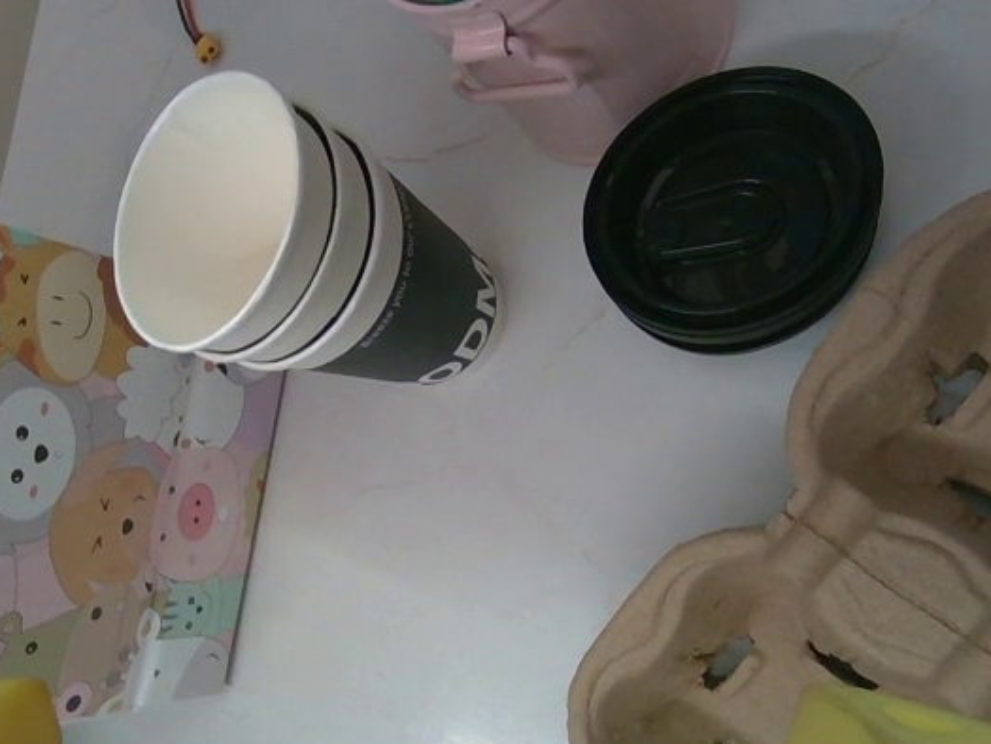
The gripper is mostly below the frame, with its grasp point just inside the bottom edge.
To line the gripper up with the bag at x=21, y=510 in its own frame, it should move 156 mm to the left and 77 mm down.
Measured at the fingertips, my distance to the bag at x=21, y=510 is 248 mm.
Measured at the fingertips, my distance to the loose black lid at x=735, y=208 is 224 mm.
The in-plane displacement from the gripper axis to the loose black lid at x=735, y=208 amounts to 106 mm to the right and 34 mm up.
